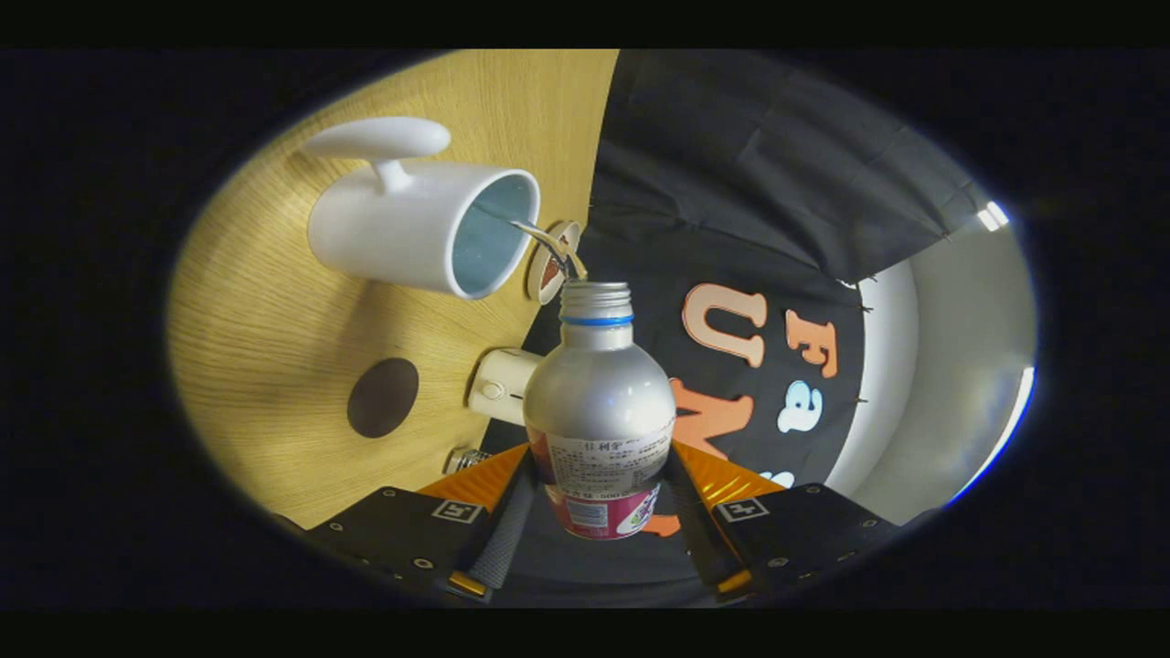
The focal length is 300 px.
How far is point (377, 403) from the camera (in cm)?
21.6
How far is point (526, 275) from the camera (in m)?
0.503
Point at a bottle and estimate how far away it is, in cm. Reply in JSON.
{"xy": [599, 398], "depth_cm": 10.3}
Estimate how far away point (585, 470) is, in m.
0.109
